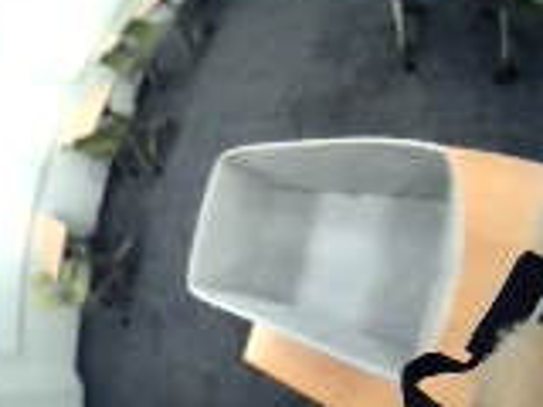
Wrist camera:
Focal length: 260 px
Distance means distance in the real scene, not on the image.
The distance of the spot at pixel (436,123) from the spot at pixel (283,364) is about 1.32 metres.
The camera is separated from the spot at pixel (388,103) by 1.36 metres.
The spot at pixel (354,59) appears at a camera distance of 1.55 metres.
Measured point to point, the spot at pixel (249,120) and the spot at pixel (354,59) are 0.80 metres apart.
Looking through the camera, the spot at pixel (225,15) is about 2.50 metres away.
